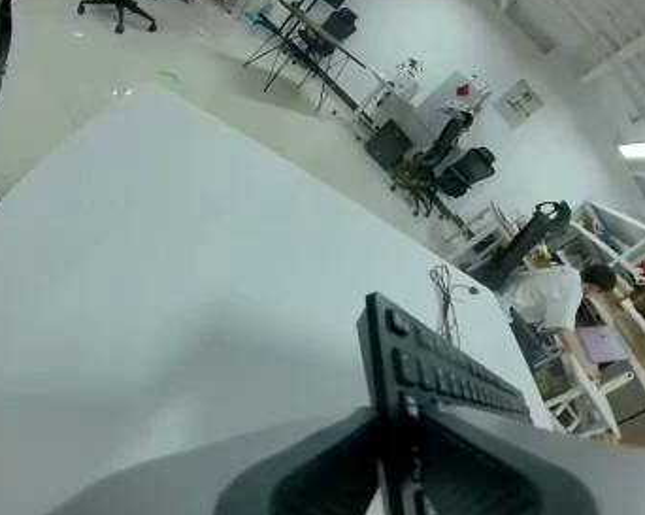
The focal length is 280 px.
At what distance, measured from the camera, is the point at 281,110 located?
7.857 ft

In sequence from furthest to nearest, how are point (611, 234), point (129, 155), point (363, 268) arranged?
point (611, 234) → point (363, 268) → point (129, 155)

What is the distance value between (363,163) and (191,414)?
2924mm

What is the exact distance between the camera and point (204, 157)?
29.4 centimetres

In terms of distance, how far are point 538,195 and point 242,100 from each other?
3613 mm

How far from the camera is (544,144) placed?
2.830 meters

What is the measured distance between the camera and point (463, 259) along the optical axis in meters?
2.890

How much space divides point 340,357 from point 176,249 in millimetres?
163

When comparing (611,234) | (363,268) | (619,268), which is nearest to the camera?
(363,268)

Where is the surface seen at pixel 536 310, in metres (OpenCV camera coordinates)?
(1.034, 0.260, 1.130)

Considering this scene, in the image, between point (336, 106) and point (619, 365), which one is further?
point (336, 106)

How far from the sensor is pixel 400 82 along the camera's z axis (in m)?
2.807

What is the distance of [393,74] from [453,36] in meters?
1.295

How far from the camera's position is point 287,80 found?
298.1cm

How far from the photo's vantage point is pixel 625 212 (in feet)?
8.401

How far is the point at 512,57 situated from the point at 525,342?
12.161 ft

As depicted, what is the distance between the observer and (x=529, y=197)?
3120 mm

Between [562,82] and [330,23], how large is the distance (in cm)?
330.1

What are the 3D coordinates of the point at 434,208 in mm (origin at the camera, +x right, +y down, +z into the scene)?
(1447, -659, 3502)

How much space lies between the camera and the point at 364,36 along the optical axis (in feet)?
11.457

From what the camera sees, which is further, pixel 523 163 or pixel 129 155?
pixel 523 163

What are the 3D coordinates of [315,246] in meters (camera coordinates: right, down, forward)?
(-0.008, -0.013, 0.322)

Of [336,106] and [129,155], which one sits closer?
[129,155]
